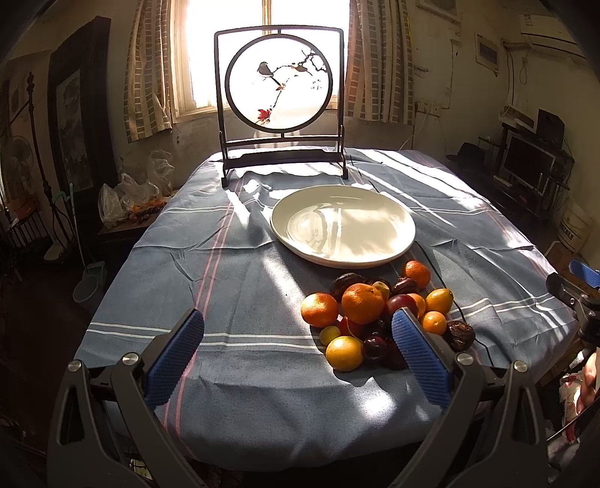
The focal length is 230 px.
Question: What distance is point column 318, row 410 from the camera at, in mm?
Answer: about 171 mm

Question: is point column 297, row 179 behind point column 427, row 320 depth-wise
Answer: yes

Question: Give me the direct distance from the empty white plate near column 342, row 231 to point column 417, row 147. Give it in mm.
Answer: about 1266 mm

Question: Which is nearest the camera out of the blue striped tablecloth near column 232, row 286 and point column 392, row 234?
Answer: the blue striped tablecloth near column 232, row 286

